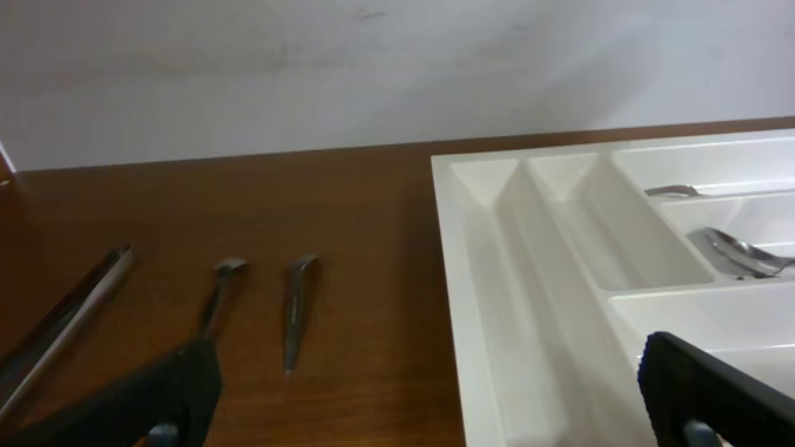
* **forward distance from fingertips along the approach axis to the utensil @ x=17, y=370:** 15.2 cm
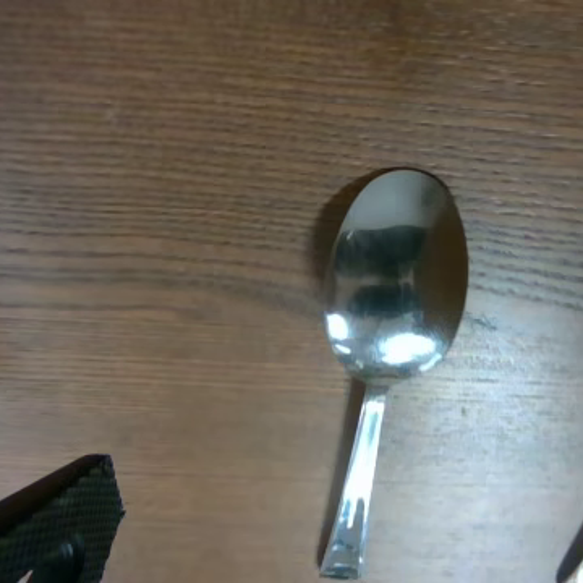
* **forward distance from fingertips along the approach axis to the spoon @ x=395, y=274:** 7.4 cm
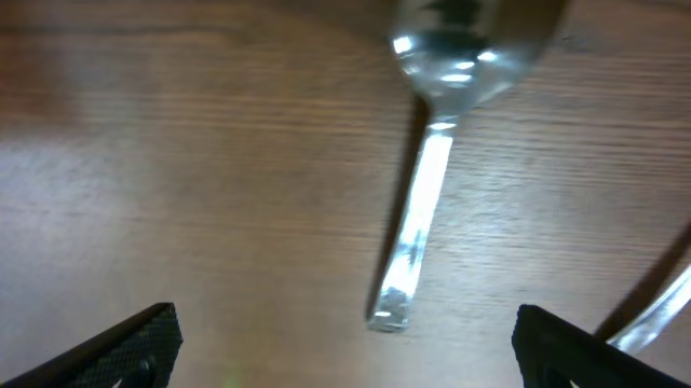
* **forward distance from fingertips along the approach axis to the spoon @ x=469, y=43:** 3.3 cm
